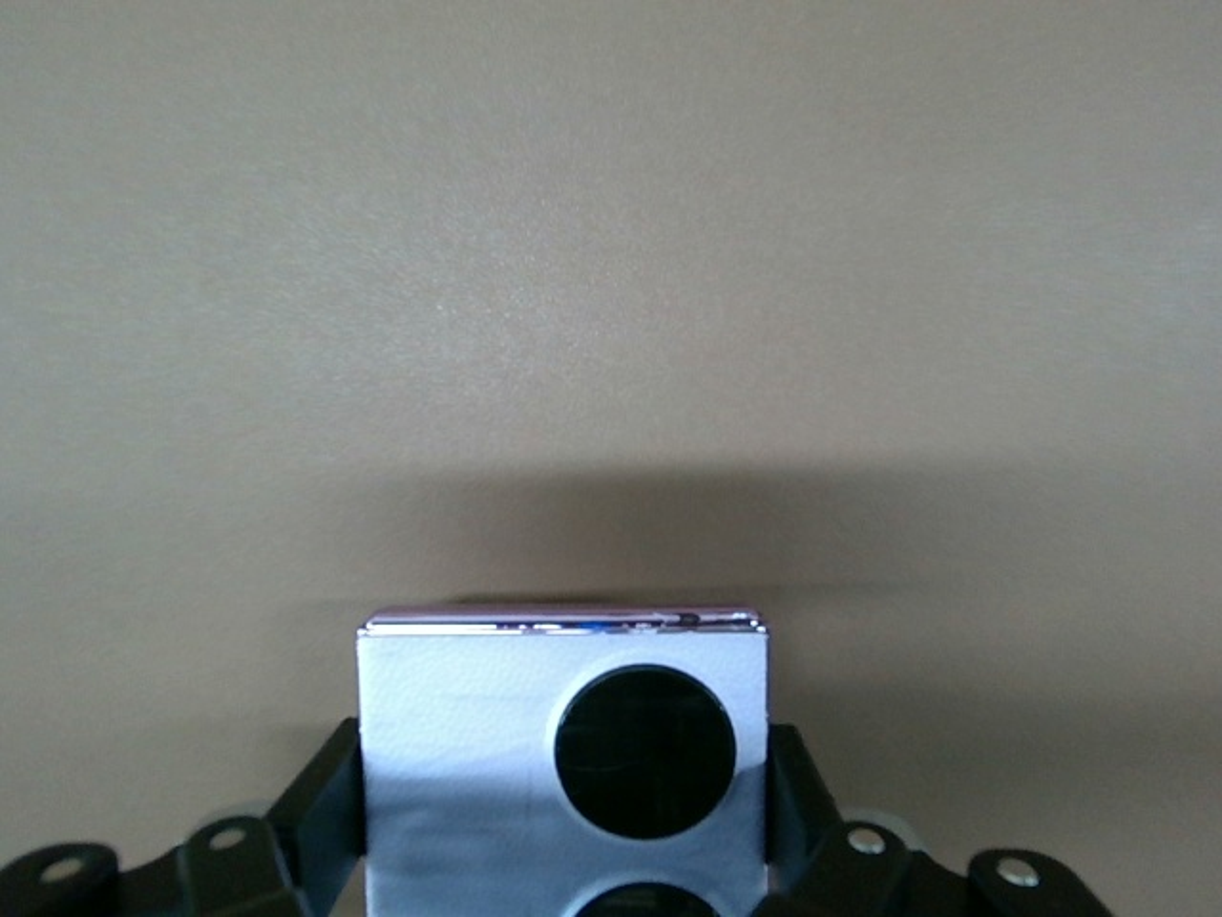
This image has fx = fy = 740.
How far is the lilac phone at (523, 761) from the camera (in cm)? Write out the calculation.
True size ≈ 7.2 cm
Edges: (365, 761), (764, 761)
Size in the image = 764 − 365 = 399 px
Depth = focal length × true size / size in the image = 740 × 7.2 / 399 = 13.4 cm
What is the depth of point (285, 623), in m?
0.17
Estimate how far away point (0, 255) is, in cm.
15.9
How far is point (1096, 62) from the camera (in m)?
0.16
